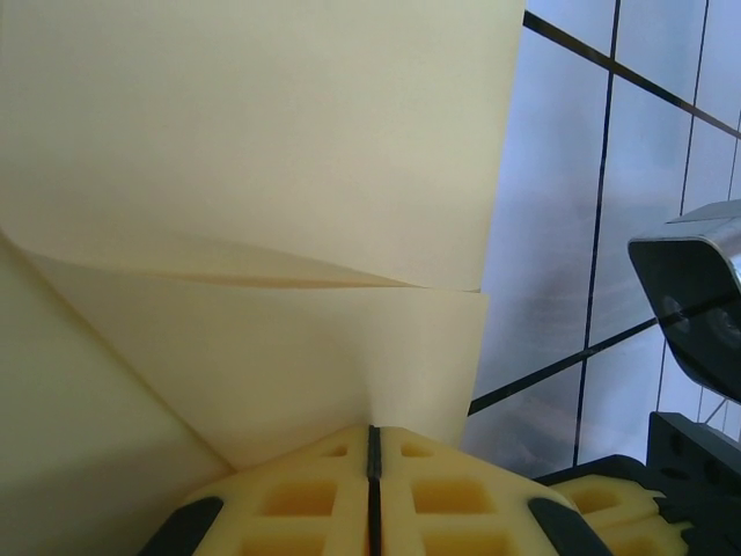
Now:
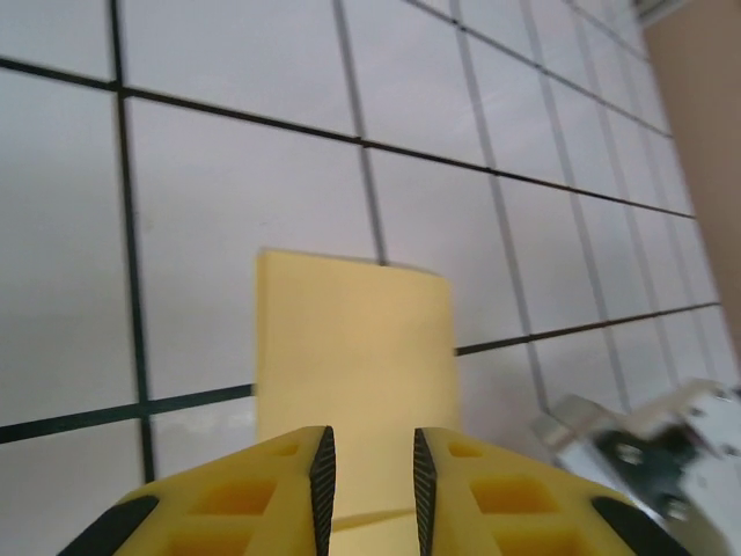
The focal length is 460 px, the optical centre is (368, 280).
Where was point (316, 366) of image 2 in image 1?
out of view
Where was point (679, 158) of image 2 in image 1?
out of view
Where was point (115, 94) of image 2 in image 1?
out of view
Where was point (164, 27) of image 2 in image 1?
out of view
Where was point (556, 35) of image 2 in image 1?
out of view
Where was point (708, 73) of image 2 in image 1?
out of view
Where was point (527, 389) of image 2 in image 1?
[589, 142]
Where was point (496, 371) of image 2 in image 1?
[558, 85]
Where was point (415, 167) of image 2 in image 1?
out of view
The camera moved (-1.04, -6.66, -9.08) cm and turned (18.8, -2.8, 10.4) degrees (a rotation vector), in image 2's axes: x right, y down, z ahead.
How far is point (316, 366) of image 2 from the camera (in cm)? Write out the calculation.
In image 1: out of view, so can't triangulate
Depth by eye ≈ 16.7 cm
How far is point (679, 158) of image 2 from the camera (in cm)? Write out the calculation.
In image 1: out of view, so can't triangulate
Depth by eye ≈ 56.1 cm
